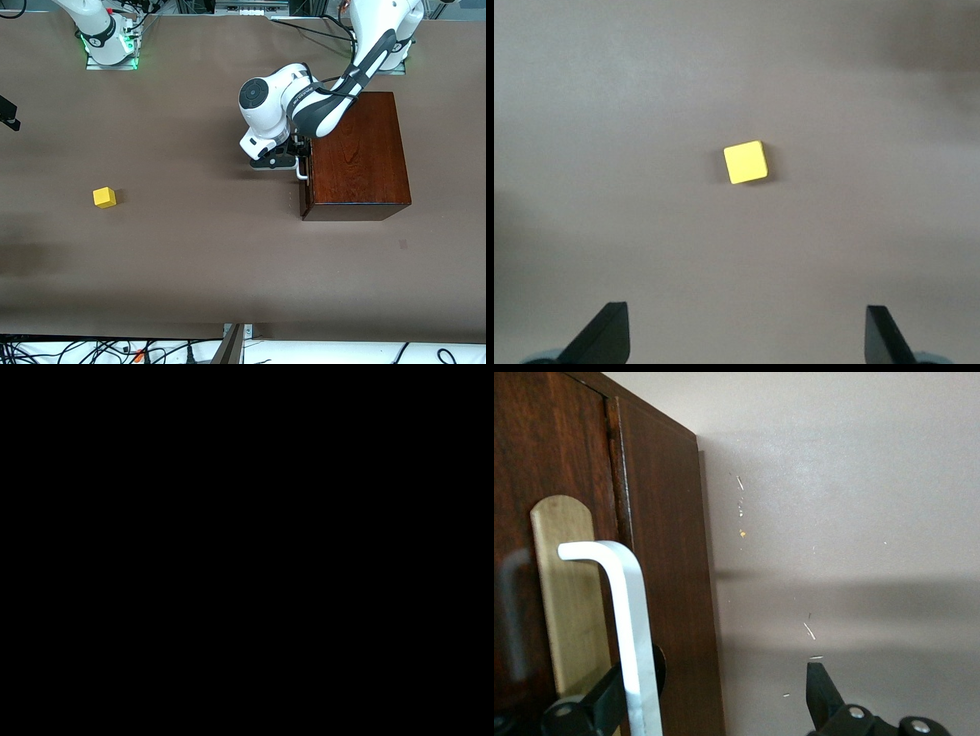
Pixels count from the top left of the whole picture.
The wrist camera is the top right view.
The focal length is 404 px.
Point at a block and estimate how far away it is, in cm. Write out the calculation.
Pixel: (745, 162)
Edge pixels: (726, 168), (764, 158)
Apparent span = √((764 − 726)² + (168 − 158)²) = 39 px
Real span ≈ 5.3 cm
Depth = focal length × real span / apparent span = 404 × 5.3 / 39 = 54.9 cm
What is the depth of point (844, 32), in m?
0.569
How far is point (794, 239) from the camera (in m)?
0.597
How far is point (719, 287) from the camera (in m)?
0.608
